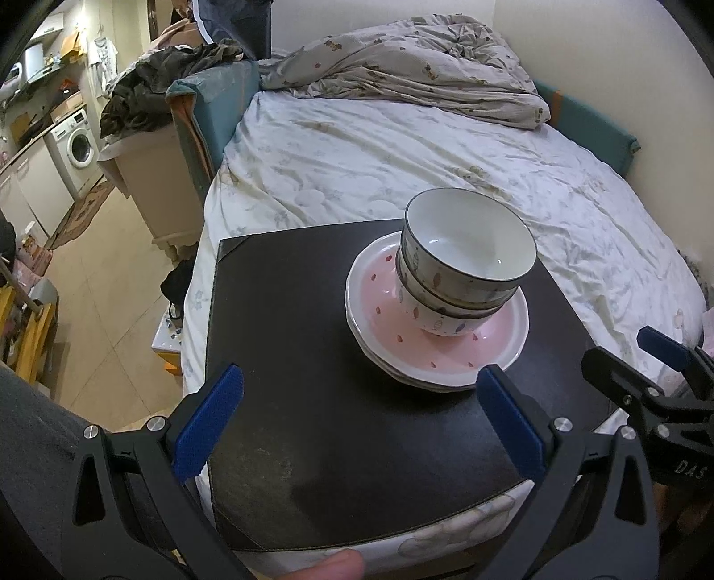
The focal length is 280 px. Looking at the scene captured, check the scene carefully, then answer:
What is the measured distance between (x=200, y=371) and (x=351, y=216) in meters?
0.303

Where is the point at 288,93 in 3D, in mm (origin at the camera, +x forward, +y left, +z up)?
(952, 304, 839)

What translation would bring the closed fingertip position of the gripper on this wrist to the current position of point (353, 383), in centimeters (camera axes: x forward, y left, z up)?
(12.3, 0.5, -5.9)

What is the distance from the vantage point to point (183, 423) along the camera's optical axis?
63 millimetres

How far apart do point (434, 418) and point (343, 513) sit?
0.123 meters

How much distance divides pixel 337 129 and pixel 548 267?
1.792 feet

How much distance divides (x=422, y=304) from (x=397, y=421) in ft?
0.369

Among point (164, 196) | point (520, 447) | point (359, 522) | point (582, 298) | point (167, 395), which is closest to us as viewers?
point (520, 447)

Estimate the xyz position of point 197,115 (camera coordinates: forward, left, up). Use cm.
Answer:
(38.4, 31.0, 32.8)

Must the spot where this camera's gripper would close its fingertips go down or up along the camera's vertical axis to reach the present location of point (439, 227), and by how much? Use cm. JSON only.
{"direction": "up", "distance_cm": 8.4}

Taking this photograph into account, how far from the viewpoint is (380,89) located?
0.866 m

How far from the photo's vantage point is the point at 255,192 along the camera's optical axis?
0.436 metres

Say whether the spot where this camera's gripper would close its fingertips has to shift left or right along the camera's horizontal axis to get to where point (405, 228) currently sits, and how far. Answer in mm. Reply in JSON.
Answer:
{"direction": "right", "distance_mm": 35}

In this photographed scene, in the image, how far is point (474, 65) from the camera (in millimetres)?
817

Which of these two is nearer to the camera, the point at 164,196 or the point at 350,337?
the point at 350,337

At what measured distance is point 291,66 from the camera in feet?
2.928

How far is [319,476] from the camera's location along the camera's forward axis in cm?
19.7

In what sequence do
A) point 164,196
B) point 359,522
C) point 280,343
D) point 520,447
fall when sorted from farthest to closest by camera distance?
point 164,196 → point 280,343 → point 359,522 → point 520,447

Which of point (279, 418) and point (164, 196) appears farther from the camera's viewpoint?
point (164, 196)

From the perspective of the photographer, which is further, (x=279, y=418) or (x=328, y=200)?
(x=328, y=200)

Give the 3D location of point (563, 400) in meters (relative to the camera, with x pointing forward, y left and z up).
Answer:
(0.235, -0.239, -0.133)

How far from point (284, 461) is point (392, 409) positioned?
11.2 centimetres

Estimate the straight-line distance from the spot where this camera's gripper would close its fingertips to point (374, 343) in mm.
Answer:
107

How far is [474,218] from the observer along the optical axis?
22.5 centimetres

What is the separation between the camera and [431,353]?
253 mm

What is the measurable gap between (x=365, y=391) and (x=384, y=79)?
1097 mm

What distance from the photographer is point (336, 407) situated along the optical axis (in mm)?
238
